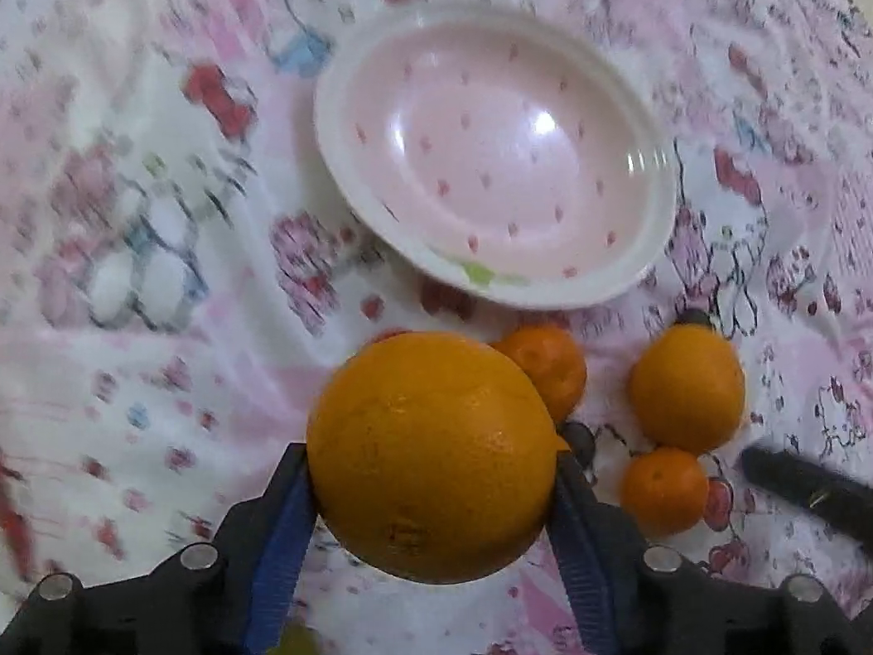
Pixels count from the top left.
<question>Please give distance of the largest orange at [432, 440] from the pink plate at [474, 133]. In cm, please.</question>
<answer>Roughly 21.6 cm.</answer>
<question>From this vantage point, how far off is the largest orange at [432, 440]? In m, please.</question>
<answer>The largest orange at [432, 440] sits about 0.096 m away.</answer>
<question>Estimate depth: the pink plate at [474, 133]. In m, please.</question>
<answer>Looks like 0.267 m.</answer>
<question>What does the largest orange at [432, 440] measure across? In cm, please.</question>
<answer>Close to 5.3 cm.</answer>
